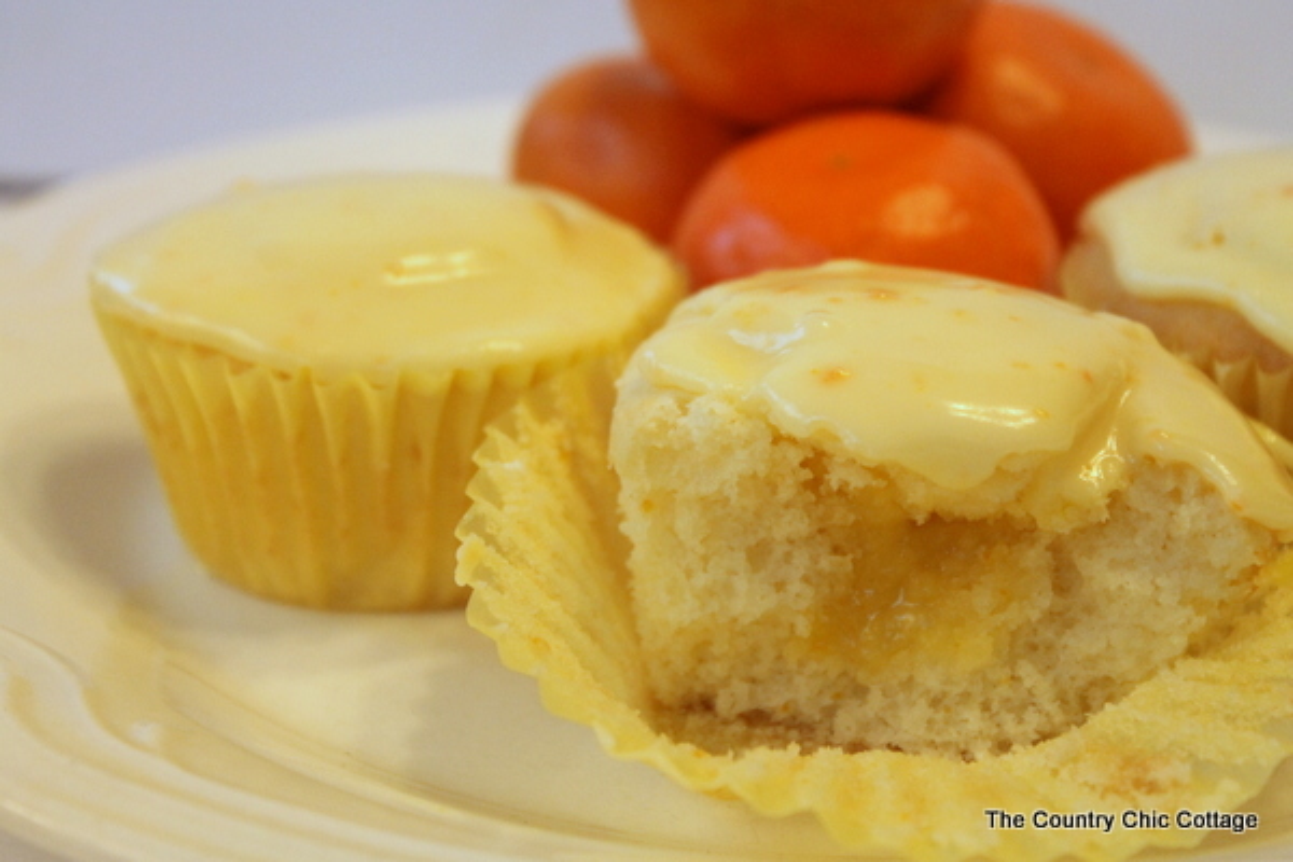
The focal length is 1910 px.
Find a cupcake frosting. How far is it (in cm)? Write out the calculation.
Position in the image: (388, 274)
Opposite edges: (91, 279), (673, 274)
Size in the image = sqrt((673 - 91)^2 + (279 - 274)^2) = 582 px
Real size ≈ 7.0 cm
Depth = focal length * real size / size in the image = 1910 * 7.0 / 582 = 23.0 cm
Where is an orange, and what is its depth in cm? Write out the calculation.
Position in the image: (867, 201)
Opposite edges: (690, 201), (1044, 205)
Size in the image = sqrt((1044 - 690)^2 + (205 - 201)^2) = 354 px
Real size ≈ 4.8 cm
Depth = focal length * real size / size in the image = 1910 * 4.8 / 354 = 25.9 cm
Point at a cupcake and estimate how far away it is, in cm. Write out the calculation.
Position in the image: (358, 365)
Opposite edges: (156, 455), (638, 235)
Size in the image = sqrt((638 - 156)^2 + (455 - 235)^2) = 530 px
Real size ≈ 6.4 cm
Depth = focal length * real size / size in the image = 1910 * 6.4 / 530 = 23.1 cm
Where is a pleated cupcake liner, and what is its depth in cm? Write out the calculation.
Position in the image: (315, 466)
Opposite edges: (147, 432), (466, 501)
Size in the image = sqrt((466 - 147)^2 + (501 - 432)^2) = 326 px
Real size ≈ 4.0 cm
Depth = focal length * real size / size in the image = 1910 * 4.0 / 326 = 23.4 cm
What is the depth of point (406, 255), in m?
0.230
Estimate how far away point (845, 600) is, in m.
0.204
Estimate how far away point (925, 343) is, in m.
0.196
